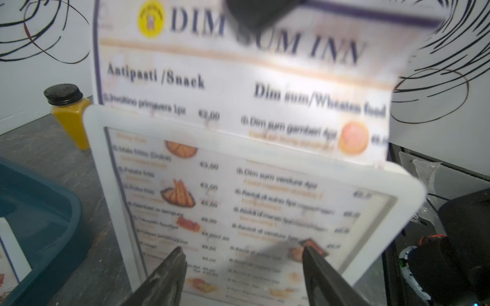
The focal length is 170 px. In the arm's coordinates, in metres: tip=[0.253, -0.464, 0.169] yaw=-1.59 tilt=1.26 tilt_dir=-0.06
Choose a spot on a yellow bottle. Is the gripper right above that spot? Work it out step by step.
Yellow bottle: pixel (67, 100)
Going straight down, the gripper lands at: (240, 260)
Gap right in the picture ~ -0.271 m
Gap up in the picture ~ 0.215 m
Picture right, in the arm's axes = (cos(yaw), sin(yaw)) = (cos(-1.59), sin(-1.59)) = (-0.019, -1.000)
Picture up, in the arm's axes = (-sin(yaw), cos(yaw)) = (1.000, -0.019)
Move = gap right * picture right + gap up * picture up = -0.271 * (-0.019, -1.000) + 0.215 * (1.000, -0.019) = (0.220, 0.267) m
Goal = tip + move = (0.253, -0.464) + (0.220, 0.267) = (0.473, -0.197) m
Distance to move = sqrt(0.220**2 + 0.267**2) = 0.346 m
Lined up (within 0.02 m)? 0.346 >= 0.02, so no
